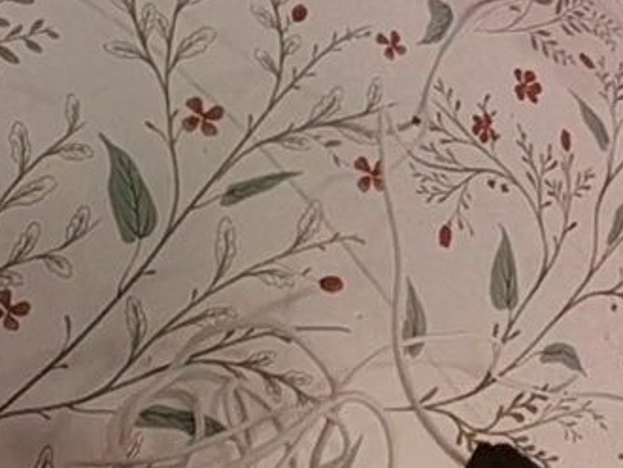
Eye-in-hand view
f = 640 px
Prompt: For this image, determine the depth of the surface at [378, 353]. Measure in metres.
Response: 0.214 m

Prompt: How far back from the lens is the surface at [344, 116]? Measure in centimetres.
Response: 22.6 cm

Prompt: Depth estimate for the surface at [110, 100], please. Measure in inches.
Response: 7.6 in

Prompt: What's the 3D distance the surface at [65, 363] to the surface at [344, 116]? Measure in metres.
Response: 0.126 m

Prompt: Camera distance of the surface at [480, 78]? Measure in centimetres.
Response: 25.5 cm

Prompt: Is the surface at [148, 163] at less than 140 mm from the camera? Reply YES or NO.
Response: NO

